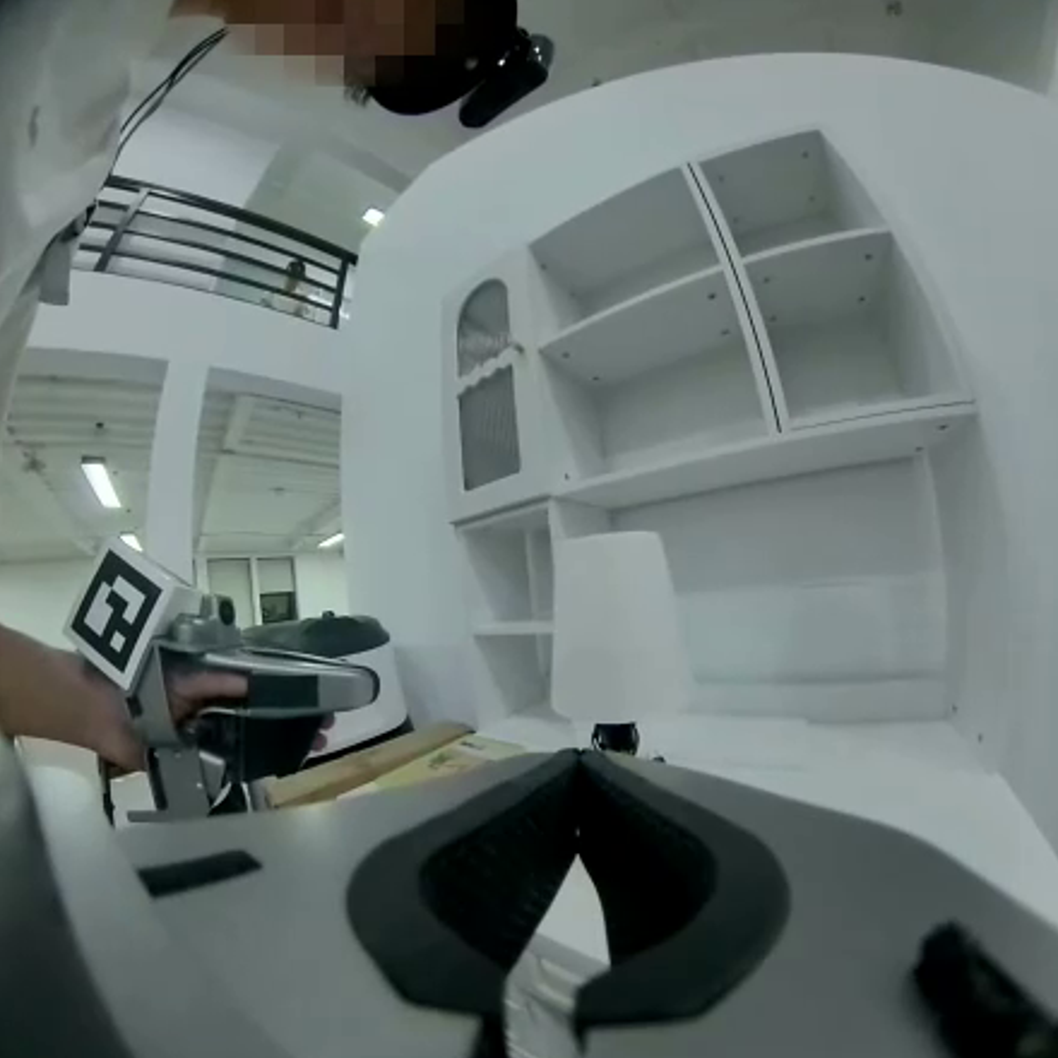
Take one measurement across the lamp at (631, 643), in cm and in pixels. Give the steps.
True span: about 12.5 cm
Endpoints: (554, 643), (681, 643)
Span in the image = 681 - 554 = 127 px
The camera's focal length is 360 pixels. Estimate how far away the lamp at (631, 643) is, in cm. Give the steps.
Distance from the camera = focal length * true span / span in the image = 360 * 12.5 / 127 = 35.4 cm
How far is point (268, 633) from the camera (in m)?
0.975
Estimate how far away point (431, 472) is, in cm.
126.4
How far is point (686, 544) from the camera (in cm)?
79.4
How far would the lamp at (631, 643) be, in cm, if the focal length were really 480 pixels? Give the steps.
Distance from the camera = focal length * true span / span in the image = 480 * 12.5 / 127 = 47.2 cm
